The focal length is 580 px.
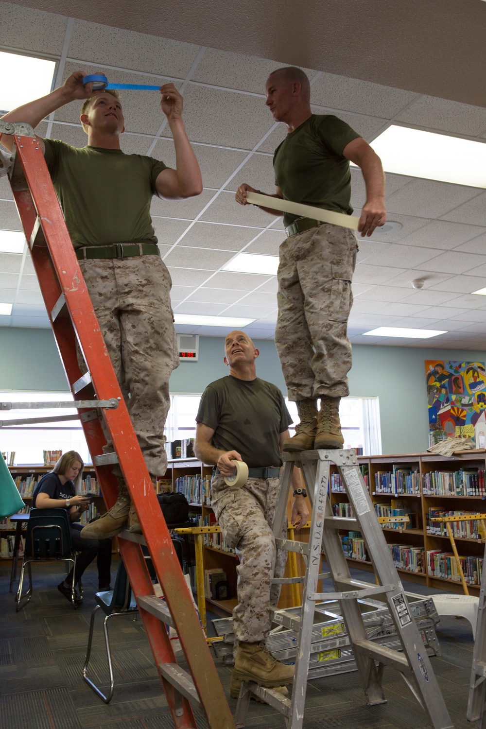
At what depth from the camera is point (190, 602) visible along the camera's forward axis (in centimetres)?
135

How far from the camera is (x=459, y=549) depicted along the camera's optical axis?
5254 mm

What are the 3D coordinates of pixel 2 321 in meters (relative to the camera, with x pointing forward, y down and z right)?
(8.26, -0.62, -3.45)

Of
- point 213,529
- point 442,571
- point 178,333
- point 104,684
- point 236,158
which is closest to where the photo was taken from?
point 104,684

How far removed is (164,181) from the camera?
74.4 inches

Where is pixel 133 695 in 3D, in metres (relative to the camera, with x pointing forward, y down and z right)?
(2.70, 1.55, -0.51)

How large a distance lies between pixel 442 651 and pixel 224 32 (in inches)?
131

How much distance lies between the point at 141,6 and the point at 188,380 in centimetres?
727

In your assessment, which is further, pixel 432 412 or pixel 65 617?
pixel 432 412

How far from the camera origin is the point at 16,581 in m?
5.75

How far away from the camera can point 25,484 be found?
23.5ft

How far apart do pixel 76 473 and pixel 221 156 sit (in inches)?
119

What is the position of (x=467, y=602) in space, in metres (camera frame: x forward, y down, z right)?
(3.24, 1.34, 1.27)

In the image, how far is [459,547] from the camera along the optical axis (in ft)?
17.3

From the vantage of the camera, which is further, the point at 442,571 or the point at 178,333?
the point at 178,333

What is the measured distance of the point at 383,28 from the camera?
2.33 metres

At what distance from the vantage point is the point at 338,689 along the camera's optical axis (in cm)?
265

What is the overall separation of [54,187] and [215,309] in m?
6.30

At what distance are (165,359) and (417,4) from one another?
5.58 ft

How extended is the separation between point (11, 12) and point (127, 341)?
2.16 meters

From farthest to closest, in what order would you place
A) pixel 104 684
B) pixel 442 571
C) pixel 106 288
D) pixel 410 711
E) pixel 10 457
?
1. pixel 10 457
2. pixel 442 571
3. pixel 104 684
4. pixel 410 711
5. pixel 106 288

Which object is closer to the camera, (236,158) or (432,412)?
(236,158)

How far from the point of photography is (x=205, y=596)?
4.23 meters
